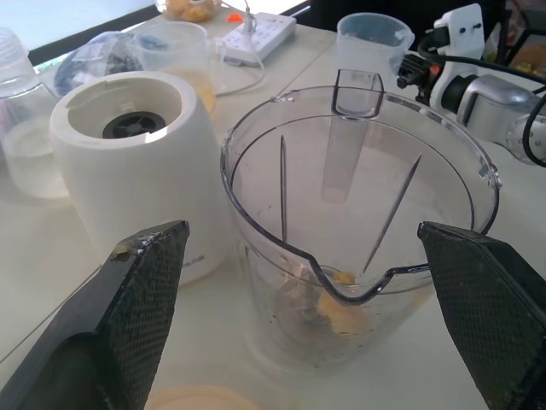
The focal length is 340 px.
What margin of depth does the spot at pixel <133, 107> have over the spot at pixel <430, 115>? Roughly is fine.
3 in
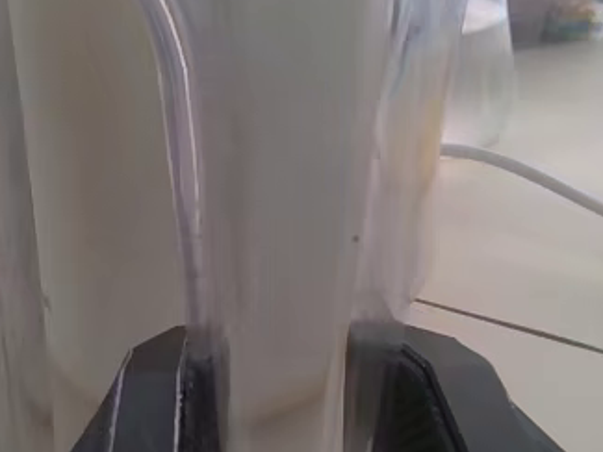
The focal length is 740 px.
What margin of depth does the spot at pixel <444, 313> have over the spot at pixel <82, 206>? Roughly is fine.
6 in
